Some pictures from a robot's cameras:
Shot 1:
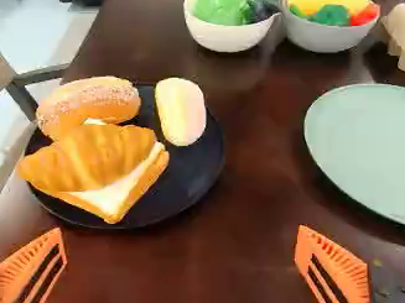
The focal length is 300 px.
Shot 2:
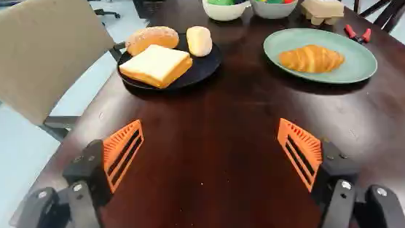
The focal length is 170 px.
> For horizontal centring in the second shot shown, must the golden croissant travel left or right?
left
